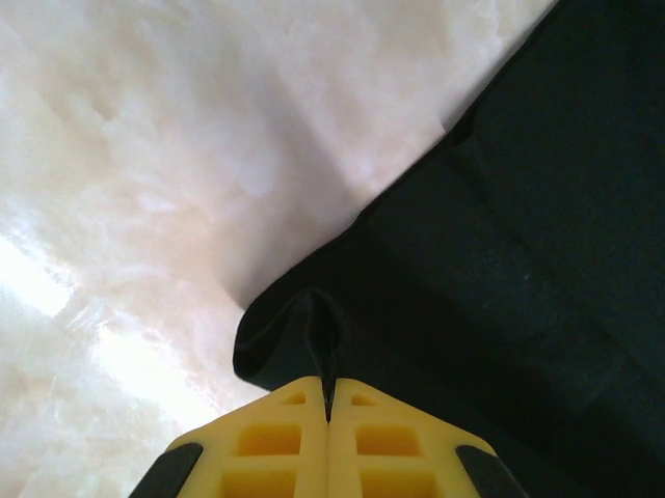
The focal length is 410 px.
Input: Distance from camera to the point at (282, 192): does it exceed 4 in?
A) No
B) Yes
Output: B)
Input: What depth would a depth sensor at the camera report for the point at (496, 115)?
A) 6.9 in
B) 13.4 in
Output: A)
Input: The point at (496, 115) and the point at (282, 192): distance?
A) 3.9 in
B) 7.5 in
C) 2.0 in
Output: A)
Input: From the point at (501, 293), how far is the point at (334, 79)?
A) 1.1 in
B) 5.1 in
C) 11.0 in
D) 2.4 in
Output: B)
